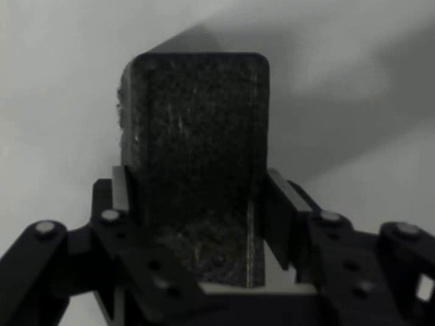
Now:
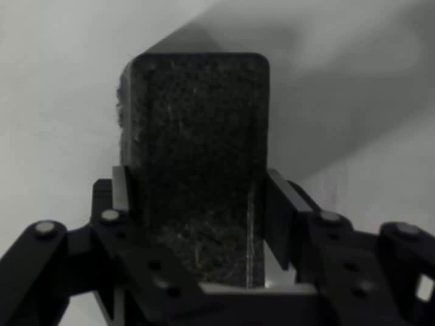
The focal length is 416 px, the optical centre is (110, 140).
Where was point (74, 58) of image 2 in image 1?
out of view
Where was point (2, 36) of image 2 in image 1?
out of view
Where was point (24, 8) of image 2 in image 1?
out of view
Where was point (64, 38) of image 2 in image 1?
out of view
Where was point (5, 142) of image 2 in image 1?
out of view
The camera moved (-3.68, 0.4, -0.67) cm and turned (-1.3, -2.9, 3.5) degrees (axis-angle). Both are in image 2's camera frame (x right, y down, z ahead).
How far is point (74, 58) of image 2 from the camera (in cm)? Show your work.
In image 1: out of view, so can't triangulate
Depth ≈ 17.3 cm
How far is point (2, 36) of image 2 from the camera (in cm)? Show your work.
In image 1: out of view, so can't triangulate
Depth ≈ 16.9 cm
